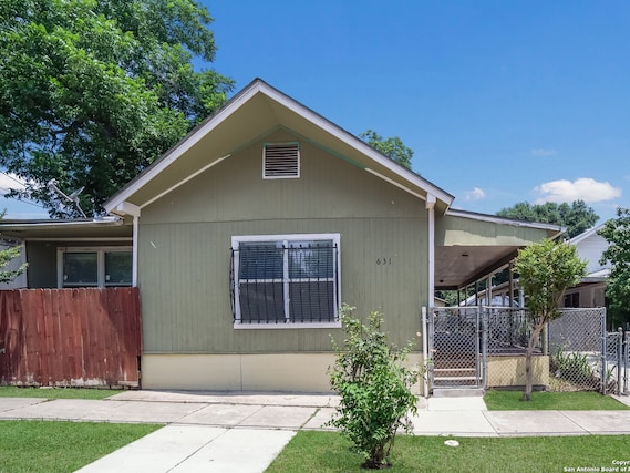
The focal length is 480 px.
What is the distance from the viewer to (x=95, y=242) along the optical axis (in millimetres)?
11157

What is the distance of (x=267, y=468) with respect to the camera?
460 centimetres

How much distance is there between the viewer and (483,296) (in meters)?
24.9

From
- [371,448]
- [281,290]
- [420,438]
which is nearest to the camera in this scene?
[371,448]

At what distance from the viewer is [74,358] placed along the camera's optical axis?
8.43 meters

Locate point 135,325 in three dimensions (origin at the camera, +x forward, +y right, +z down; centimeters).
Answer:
(843, -316, 156)

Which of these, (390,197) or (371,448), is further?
(390,197)

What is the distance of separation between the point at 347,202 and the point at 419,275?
174cm

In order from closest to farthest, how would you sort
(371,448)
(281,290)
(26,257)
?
1. (371,448)
2. (281,290)
3. (26,257)

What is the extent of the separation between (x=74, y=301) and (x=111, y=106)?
691 centimetres

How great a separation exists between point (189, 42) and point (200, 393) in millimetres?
16460

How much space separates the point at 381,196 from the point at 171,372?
481 cm

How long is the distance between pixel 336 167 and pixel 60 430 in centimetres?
561

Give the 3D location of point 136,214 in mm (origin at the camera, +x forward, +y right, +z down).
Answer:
(8604, -3199, -398)

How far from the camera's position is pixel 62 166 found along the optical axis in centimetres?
1417

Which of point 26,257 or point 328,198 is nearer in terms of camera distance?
point 328,198

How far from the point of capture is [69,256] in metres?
11.3

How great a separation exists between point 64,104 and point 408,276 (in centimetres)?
1063

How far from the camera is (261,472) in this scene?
448 centimetres

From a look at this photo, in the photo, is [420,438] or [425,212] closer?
[420,438]

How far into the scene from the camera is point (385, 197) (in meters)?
8.35

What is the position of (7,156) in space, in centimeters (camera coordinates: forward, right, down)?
(1352, -873, -226)

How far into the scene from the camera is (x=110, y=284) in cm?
1115
